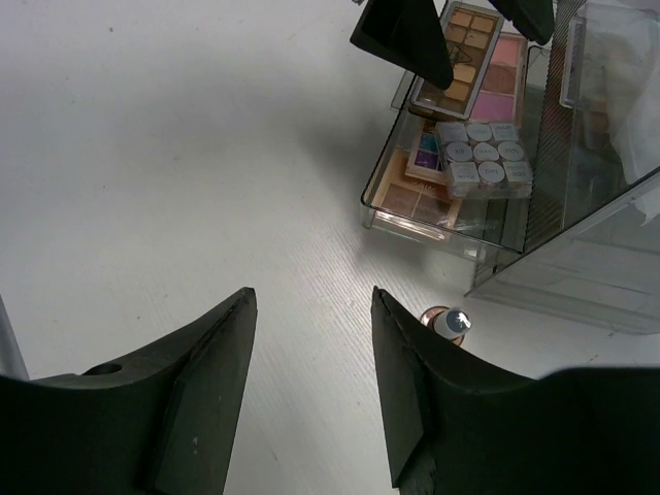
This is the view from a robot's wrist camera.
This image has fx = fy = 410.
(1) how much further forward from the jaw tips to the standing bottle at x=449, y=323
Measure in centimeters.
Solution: 5.2 centimeters
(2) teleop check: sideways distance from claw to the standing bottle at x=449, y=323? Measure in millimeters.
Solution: right 85 millimeters
